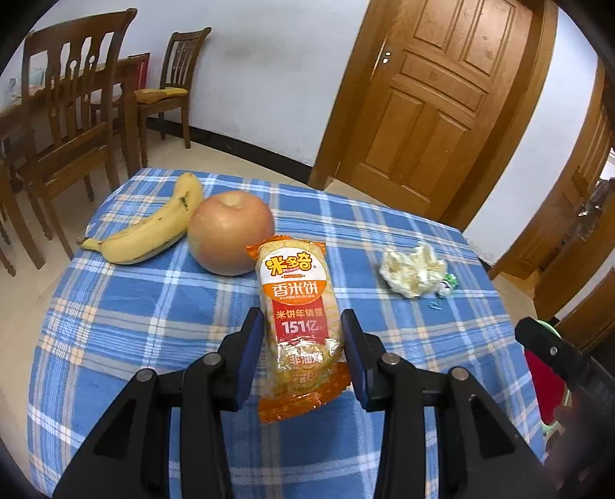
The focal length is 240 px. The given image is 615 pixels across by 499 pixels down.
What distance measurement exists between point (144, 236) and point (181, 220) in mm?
36

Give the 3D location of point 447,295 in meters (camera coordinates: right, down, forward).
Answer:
(0.176, 0.051, 0.250)

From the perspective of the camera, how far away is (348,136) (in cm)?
131.3

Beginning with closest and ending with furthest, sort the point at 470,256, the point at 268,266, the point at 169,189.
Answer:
the point at 268,266 < the point at 169,189 < the point at 470,256

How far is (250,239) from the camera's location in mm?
165

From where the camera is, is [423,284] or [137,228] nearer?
[137,228]

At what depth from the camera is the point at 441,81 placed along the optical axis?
0.902m

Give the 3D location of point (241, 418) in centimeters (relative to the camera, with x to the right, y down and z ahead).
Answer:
(-4.0, 10.5, 12.0)

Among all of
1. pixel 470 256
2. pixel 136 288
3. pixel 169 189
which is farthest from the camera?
pixel 470 256

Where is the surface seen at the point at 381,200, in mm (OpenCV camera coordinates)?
(528, -366, 1532)

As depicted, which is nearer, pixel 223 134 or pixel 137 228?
pixel 137 228

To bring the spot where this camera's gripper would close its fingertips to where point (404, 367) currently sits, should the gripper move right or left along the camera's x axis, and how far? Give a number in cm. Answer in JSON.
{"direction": "right", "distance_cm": 3.5}

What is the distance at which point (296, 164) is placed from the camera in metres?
1.391

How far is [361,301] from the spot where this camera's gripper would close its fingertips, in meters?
0.099

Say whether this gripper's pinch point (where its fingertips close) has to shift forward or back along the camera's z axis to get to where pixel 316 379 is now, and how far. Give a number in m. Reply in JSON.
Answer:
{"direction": "back", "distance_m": 0.034}

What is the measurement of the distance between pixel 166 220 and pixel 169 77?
1.772 metres

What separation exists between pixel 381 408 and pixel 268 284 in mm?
79

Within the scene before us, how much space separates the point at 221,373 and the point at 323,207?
25.8 cm

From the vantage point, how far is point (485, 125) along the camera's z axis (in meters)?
0.914

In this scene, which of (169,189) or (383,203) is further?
(383,203)

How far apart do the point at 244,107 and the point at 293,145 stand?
42.7cm

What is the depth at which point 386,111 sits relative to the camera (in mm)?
1174

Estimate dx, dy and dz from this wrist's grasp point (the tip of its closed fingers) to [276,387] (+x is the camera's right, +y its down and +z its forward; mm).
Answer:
(-13, 27, -34)

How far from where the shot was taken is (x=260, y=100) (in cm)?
120.0

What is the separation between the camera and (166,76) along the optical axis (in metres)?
1.115

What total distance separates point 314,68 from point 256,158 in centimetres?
71.1

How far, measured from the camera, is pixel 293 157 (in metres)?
1.376
